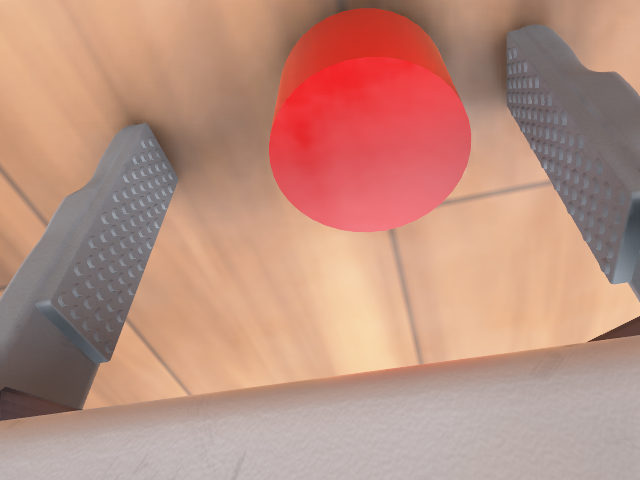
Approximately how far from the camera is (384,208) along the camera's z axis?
0.12 meters

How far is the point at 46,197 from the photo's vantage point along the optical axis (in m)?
0.17

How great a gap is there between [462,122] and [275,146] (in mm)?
40

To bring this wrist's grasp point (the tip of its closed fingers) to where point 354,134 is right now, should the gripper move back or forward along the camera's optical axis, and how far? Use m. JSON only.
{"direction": "back", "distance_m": 0.040}

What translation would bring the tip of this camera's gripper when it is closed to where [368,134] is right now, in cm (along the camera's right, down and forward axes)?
(0.9, 1.5, -4.0)

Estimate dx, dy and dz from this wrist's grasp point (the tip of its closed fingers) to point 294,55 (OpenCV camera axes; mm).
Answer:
(-7, -6, -28)

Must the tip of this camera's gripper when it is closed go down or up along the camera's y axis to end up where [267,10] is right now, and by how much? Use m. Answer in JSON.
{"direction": "up", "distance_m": 0.022}

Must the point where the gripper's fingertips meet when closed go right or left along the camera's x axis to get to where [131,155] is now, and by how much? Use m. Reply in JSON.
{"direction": "left", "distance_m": 0.053}

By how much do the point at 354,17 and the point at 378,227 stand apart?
0.05 meters

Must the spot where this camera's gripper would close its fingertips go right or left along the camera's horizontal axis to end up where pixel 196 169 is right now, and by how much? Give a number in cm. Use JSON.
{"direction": "left", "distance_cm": 4.1}

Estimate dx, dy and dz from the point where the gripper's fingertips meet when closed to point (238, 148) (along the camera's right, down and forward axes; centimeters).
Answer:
(-2.7, 0.8, 0.9)

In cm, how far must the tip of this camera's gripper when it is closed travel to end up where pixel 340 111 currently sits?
4.5

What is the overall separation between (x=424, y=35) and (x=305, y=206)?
49mm

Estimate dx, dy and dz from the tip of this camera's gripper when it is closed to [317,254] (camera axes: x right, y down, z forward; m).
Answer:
(-0.002, 0.043, 0.039)

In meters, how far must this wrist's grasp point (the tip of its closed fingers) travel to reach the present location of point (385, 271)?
0.07

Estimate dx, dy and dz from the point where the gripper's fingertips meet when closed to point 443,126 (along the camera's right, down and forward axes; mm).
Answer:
(25, 13, -41)

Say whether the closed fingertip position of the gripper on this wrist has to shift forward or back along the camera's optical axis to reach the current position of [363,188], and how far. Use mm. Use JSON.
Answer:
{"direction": "back", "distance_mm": 30}

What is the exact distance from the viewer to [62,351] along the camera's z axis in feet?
0.32

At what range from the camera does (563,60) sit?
10.7cm

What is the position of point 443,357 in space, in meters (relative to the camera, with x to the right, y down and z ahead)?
(0.058, 0.055, 0.224)
